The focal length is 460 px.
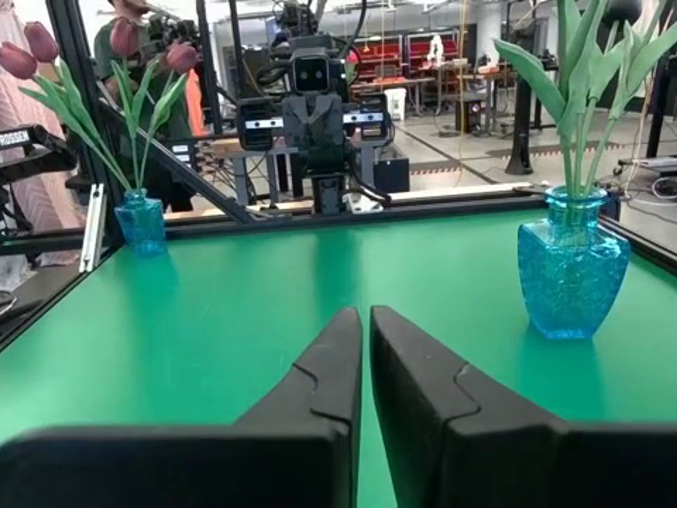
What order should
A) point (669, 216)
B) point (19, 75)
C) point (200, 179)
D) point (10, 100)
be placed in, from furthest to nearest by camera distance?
point (669, 216), point (10, 100), point (200, 179), point (19, 75)

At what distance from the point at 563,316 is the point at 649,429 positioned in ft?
1.317

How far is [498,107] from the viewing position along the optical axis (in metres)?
5.380

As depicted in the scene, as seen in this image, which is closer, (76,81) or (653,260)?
(653,260)

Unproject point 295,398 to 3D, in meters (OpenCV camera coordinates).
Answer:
(-0.006, 0.020, 0.064)

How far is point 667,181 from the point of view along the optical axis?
12.133 ft

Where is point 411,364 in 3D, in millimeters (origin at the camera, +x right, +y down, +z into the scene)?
(12, 18, 75)

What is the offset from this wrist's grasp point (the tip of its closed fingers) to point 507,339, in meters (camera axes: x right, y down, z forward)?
(0.144, 0.058, 0.306)

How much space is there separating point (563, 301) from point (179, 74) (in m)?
0.694

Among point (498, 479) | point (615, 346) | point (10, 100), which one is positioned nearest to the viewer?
point (498, 479)

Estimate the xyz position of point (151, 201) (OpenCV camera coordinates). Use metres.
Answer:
(-0.289, -0.082, 0.692)

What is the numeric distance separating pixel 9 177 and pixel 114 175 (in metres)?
0.218

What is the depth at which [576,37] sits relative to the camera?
30.4cm

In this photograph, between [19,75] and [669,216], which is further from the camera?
[669,216]

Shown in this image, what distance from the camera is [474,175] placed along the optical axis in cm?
408.8

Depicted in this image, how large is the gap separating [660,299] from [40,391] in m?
0.583

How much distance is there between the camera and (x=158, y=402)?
36.1 centimetres

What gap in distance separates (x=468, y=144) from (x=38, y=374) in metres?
5.216

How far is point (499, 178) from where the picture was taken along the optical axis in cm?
409.4

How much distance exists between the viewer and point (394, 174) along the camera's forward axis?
269.6 cm

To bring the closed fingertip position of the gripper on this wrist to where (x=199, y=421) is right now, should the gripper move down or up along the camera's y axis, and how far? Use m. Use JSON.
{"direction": "down", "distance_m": 0.108}

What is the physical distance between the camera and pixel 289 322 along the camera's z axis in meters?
0.462

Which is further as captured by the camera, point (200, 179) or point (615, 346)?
point (200, 179)

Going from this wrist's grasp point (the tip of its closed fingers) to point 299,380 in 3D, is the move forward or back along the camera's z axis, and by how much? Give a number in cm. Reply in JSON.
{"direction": "back", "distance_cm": 4.0}

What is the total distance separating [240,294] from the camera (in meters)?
0.537

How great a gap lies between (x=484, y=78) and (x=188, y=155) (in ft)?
13.687

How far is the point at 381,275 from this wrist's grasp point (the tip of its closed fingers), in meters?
0.450
